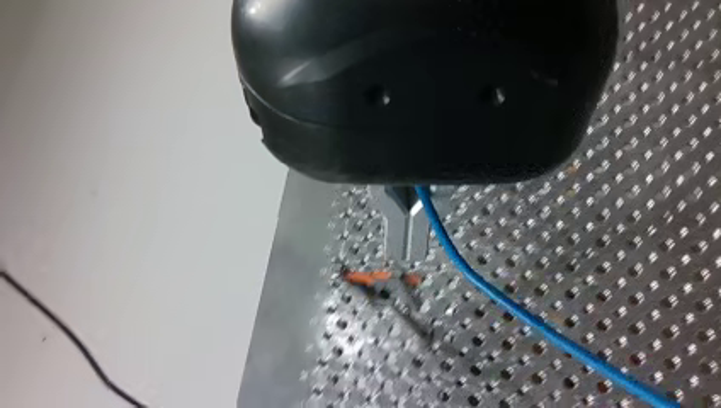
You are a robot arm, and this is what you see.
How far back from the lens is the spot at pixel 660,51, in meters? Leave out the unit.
0.41
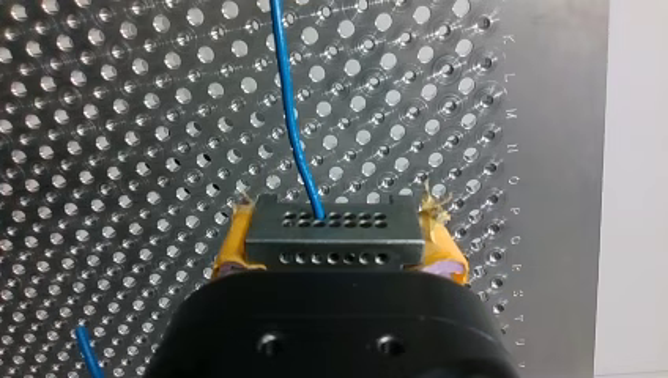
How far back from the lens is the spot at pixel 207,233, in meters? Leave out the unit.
0.31
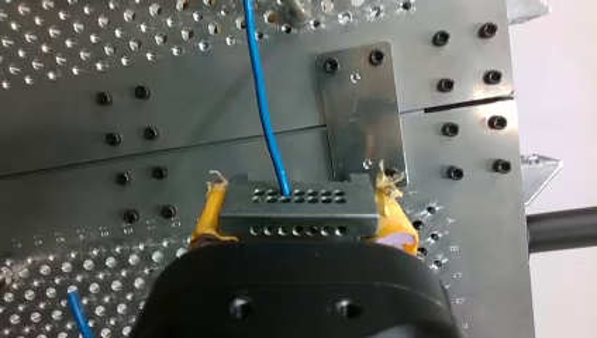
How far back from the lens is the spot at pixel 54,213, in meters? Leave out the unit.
0.34
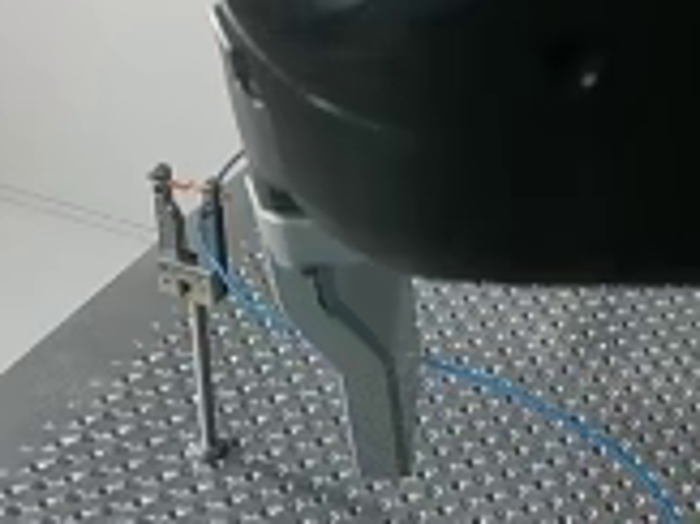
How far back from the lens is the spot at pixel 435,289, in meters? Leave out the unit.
0.83
